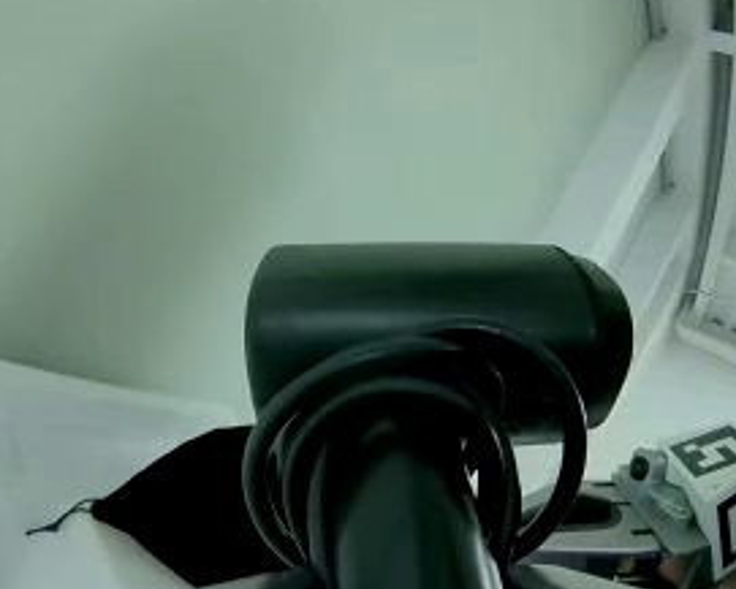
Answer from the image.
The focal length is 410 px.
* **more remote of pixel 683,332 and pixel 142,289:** Pixel 683,332
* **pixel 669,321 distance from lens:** 2.93 metres
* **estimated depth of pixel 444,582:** 0.08 metres
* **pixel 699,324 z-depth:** 3.18 metres
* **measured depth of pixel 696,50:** 1.18 metres
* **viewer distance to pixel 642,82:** 1.22 metres
